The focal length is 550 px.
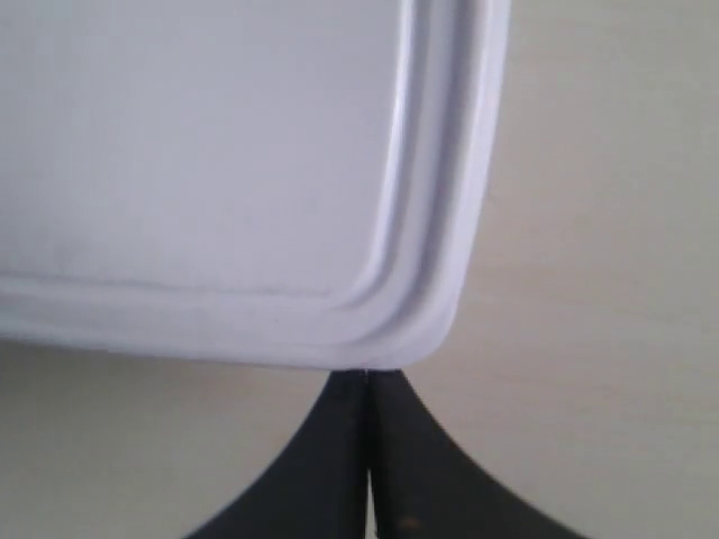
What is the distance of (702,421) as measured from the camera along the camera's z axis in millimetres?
155

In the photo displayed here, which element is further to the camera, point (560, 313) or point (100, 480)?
point (100, 480)

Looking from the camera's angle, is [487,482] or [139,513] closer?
[487,482]

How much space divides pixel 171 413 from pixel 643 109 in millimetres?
173

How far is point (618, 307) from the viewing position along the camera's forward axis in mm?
153

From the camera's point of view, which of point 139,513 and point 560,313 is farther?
point 139,513

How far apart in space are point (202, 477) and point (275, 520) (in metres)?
0.147

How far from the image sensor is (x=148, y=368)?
0.190m

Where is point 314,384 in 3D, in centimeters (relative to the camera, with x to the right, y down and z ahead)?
(-1.4, 4.4, 17.8)

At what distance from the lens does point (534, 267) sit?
156 millimetres

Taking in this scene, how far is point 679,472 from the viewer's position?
0.522 feet

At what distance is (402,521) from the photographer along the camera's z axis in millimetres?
63

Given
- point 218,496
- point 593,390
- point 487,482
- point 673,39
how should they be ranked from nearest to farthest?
point 487,482 < point 673,39 < point 593,390 < point 218,496

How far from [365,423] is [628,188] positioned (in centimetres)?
9.7

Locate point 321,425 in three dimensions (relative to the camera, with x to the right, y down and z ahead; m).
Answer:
(-0.006, 0.028, 0.089)

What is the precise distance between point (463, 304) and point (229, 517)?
0.108 metres

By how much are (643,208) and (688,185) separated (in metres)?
0.012

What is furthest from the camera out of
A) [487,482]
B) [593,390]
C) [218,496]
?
[218,496]

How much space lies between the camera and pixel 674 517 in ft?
0.532

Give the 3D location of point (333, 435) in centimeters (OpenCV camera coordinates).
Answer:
(-0.4, 2.9, 8.6)

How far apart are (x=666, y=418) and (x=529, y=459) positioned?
40 millimetres

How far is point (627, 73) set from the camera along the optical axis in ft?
0.465

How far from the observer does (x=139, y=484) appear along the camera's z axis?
0.202m
